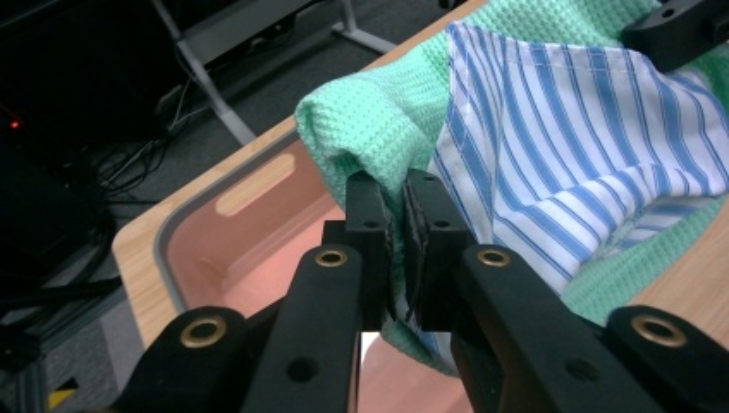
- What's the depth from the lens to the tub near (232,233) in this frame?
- 34.7cm.
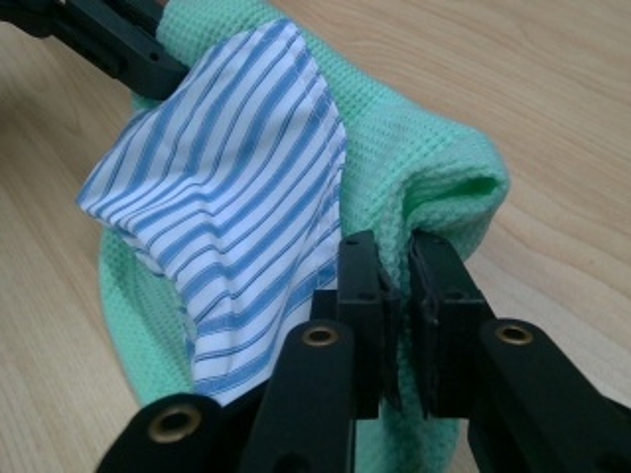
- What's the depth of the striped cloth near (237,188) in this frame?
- 13.8cm.
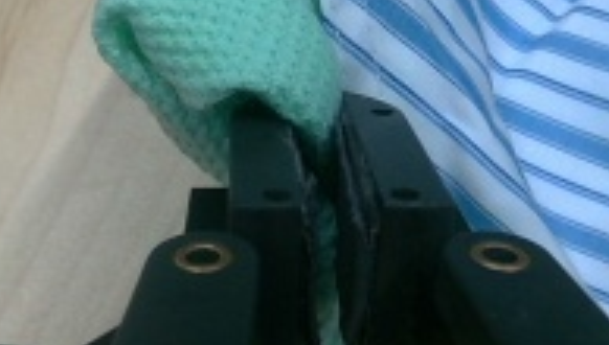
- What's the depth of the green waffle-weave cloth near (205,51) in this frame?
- 9.0cm.
